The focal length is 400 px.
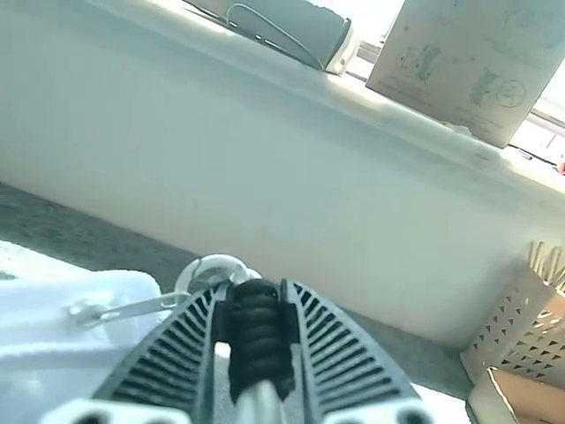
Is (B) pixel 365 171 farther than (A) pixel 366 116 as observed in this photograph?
Yes

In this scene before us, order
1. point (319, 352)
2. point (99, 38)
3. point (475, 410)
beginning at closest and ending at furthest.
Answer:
point (319, 352)
point (99, 38)
point (475, 410)

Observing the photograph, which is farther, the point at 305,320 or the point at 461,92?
the point at 461,92

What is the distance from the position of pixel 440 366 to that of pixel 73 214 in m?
0.49

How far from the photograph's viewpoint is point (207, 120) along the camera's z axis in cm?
43.9

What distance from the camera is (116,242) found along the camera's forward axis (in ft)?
1.54

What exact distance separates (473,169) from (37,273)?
474mm

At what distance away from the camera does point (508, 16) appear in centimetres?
43.6

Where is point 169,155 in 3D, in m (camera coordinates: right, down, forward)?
(-0.141, -0.065, 0.456)

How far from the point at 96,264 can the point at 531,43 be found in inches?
21.00

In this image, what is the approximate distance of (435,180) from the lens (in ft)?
1.55

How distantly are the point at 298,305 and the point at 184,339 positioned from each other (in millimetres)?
33

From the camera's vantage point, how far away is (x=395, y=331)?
521 millimetres

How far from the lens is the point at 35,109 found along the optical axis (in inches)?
16.83

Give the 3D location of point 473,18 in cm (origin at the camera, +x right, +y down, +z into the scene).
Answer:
(20.1, -21.6, 44.3)

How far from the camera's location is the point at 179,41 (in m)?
0.39

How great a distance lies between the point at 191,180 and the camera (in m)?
0.47

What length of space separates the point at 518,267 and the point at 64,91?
0.58 m

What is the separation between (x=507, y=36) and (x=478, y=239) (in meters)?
0.24

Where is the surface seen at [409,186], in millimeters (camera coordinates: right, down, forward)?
(140, -31, 478)

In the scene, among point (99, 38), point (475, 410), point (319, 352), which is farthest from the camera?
point (475, 410)

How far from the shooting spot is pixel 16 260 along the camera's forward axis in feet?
1.27
